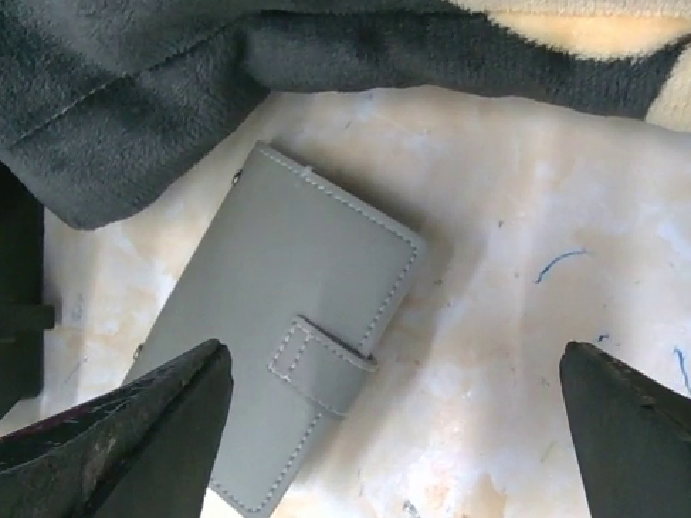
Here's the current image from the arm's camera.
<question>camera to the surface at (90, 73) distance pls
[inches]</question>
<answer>7.0</answer>
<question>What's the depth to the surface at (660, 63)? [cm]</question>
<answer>13.4</answer>
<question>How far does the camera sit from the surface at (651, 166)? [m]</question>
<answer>0.187</answer>
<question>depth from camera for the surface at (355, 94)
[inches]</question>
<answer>8.8</answer>
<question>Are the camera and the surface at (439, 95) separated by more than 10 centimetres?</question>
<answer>yep</answer>
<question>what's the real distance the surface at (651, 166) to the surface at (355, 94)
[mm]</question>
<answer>105</answer>
